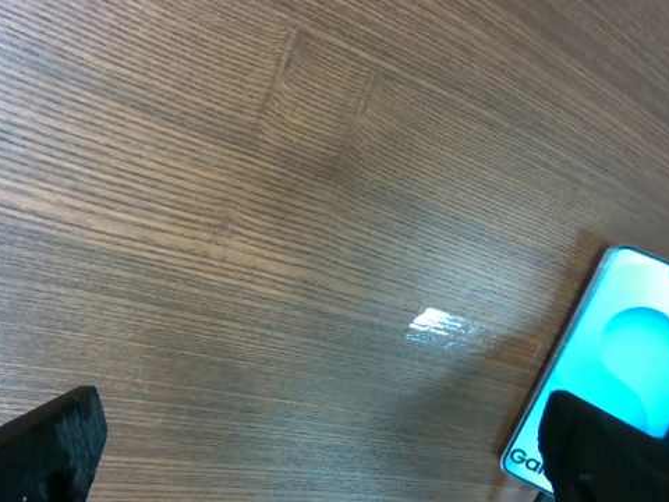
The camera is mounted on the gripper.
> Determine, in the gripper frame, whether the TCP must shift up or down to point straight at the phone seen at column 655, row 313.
down
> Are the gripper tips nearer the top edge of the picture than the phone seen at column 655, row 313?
no
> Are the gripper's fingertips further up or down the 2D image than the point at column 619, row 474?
up
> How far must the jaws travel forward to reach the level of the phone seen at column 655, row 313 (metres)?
about 0.136 metres
